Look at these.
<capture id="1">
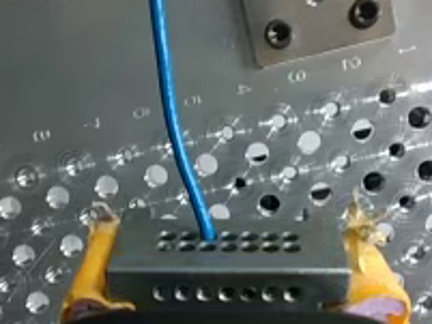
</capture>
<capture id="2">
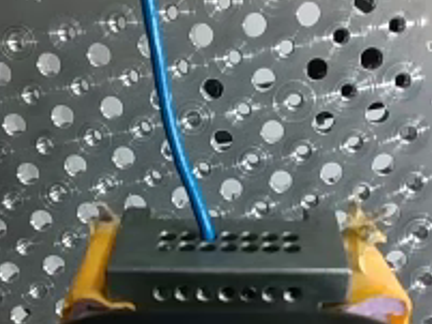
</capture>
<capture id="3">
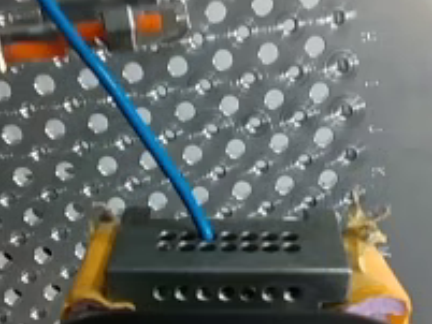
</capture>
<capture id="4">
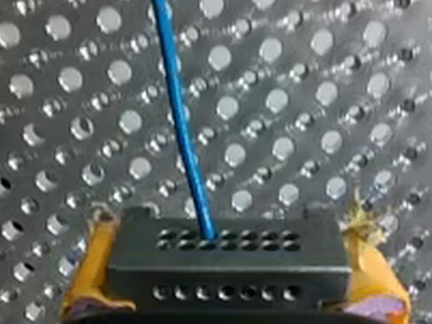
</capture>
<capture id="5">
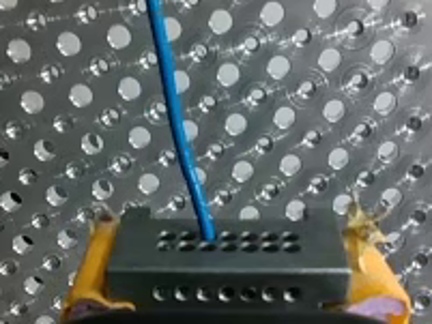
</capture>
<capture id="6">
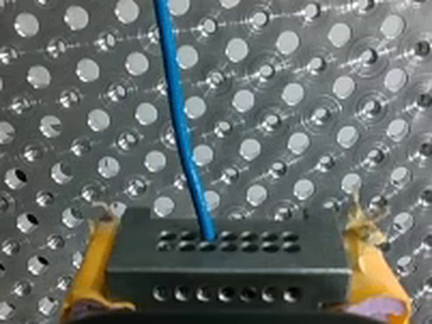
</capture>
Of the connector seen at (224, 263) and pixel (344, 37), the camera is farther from pixel (344, 37).
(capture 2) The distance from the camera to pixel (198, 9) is 24.3 centimeters.
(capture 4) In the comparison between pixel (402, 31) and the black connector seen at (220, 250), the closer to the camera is the black connector seen at (220, 250).
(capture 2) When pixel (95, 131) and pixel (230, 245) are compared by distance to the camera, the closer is pixel (230, 245).
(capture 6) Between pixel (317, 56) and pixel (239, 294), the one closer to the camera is pixel (239, 294).
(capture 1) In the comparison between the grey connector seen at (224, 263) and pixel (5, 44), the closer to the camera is the grey connector seen at (224, 263).
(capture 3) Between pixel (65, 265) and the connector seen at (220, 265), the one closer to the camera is the connector seen at (220, 265).
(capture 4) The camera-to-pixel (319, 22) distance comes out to 25.2 centimeters.
